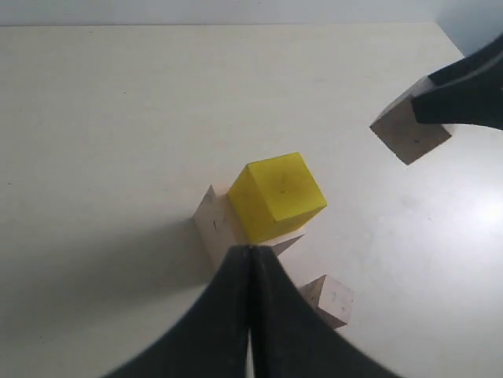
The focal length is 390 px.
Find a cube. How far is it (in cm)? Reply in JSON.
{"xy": [275, 196], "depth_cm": 34.1}
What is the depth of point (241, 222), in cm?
37.9
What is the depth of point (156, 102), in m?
0.526
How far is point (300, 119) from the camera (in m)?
0.609
